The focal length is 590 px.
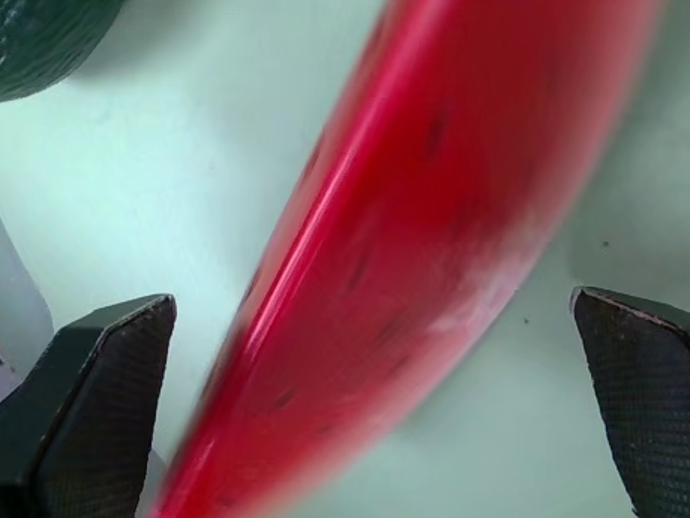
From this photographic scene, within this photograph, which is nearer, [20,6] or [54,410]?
[54,410]

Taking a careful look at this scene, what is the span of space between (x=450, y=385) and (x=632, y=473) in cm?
3.5

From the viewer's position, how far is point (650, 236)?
102 millimetres

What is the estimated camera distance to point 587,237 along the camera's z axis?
104mm

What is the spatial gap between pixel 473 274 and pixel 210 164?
7.6 centimetres

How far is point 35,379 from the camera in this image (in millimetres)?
66

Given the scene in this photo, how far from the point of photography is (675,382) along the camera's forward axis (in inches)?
3.03

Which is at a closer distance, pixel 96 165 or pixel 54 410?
pixel 54 410

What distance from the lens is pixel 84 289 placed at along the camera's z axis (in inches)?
6.73

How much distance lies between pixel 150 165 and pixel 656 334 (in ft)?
0.386

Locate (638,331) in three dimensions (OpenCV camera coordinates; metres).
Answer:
(0.041, 0.010, 0.085)

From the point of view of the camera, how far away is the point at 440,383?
0.105 m

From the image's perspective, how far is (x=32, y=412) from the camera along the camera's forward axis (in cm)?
6.1

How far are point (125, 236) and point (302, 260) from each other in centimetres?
10.1

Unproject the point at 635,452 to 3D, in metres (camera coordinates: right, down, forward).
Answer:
(0.041, 0.027, 0.085)

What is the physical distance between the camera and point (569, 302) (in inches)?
4.18

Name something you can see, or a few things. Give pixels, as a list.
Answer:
- watermelon wedge (443, 204)

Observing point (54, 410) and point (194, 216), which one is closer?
point (54, 410)
